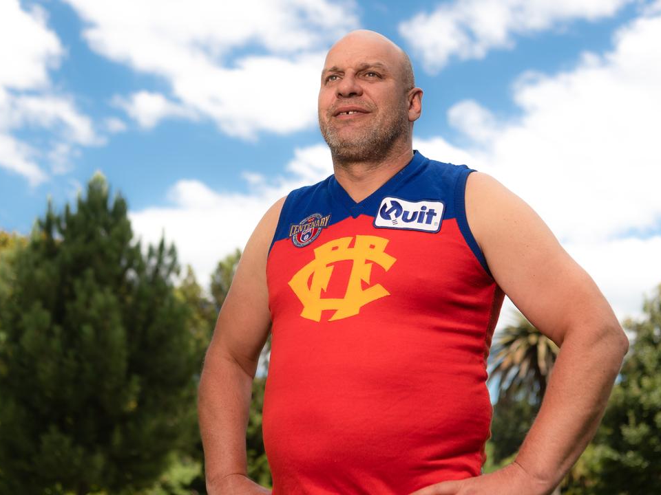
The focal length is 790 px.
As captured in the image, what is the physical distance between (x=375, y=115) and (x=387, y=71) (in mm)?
169

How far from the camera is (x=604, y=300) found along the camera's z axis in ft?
7.06

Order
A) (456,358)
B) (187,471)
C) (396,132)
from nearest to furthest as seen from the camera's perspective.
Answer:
1. (456,358)
2. (396,132)
3. (187,471)

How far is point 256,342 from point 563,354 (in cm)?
118

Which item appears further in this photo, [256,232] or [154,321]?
[154,321]

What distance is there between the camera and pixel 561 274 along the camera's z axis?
218cm

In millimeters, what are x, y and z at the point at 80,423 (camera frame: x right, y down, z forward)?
(-6574, 4637, 21064)

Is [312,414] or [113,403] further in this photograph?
[113,403]

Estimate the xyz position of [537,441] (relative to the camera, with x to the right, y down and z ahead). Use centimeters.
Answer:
(54, 51, 205)

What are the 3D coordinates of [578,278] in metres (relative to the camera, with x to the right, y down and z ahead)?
(0.68, 0.08, 2.16)

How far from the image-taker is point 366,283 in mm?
2256

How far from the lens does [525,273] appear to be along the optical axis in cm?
224

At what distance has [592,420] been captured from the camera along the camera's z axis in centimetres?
209

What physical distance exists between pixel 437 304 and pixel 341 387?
0.35m

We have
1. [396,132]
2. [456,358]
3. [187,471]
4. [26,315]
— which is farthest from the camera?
[187,471]

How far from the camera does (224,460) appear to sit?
2650 mm

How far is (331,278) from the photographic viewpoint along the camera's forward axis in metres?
2.33

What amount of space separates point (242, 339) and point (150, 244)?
21394mm

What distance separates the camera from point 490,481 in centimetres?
200

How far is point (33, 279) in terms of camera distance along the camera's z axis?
70.5 feet

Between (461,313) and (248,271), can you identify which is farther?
(248,271)

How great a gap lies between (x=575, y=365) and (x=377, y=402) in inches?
21.0

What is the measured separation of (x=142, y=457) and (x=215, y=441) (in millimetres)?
19999
